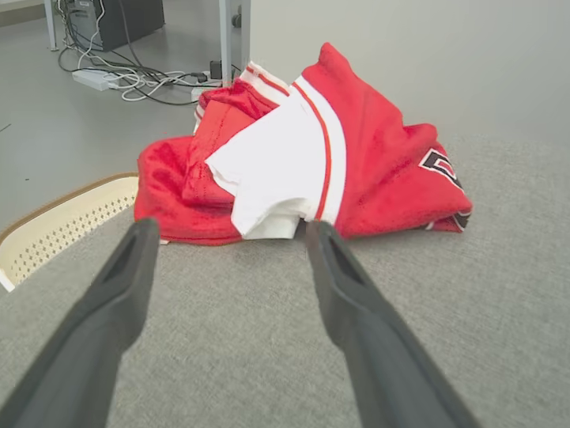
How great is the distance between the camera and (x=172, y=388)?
6.99 inches

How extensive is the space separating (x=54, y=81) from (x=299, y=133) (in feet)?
4.311

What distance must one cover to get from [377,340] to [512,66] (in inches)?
26.05

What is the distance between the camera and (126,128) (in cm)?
99.7

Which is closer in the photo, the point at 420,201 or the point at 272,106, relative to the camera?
the point at 420,201

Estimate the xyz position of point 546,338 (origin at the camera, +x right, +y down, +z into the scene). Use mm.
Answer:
(128, 61, 201)

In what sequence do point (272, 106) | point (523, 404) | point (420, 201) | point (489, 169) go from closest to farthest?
point (523, 404), point (420, 201), point (272, 106), point (489, 169)

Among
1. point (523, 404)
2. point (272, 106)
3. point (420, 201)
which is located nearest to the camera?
point (523, 404)

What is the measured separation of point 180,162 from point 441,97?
0.563 metres

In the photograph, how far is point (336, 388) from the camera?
0.591 feet

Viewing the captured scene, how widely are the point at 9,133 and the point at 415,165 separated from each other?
3.623ft

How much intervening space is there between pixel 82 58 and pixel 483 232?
5.090 ft

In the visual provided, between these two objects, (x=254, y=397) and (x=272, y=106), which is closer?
(x=254, y=397)

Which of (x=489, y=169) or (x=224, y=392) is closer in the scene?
(x=224, y=392)

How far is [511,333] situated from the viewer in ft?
0.665

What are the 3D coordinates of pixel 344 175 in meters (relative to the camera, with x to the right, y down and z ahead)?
(0.034, -0.023, 0.228)

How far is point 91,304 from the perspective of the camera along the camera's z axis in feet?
0.238

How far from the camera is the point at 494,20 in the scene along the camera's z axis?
579 mm

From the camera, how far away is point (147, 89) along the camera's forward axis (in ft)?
3.876

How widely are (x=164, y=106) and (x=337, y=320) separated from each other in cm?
114.9

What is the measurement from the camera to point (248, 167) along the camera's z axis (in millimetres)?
238

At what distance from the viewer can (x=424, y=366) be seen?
6.8 cm

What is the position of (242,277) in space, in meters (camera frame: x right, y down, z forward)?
(-0.025, 0.038, 0.230)
